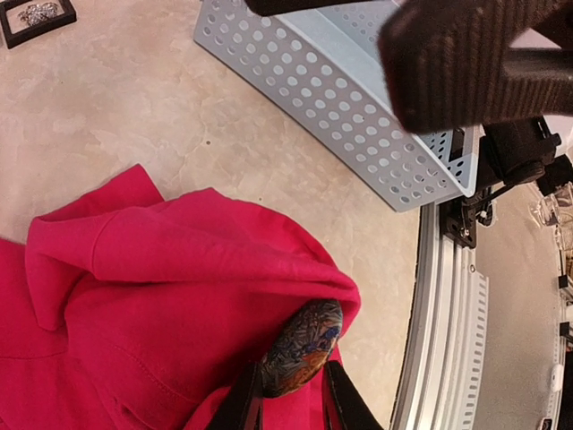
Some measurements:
Keeping the silver jewel at [47, 13] still, would the gripper need to go left to be in line with it? Yes.
What should the robot do to move the silver jewel at [47, 13] to where the garment at [140, 299] is? Give the distances along the camera's left/right, up/down and forward/back. 0.162 m to the right, 0.216 m down, 0.077 m back.
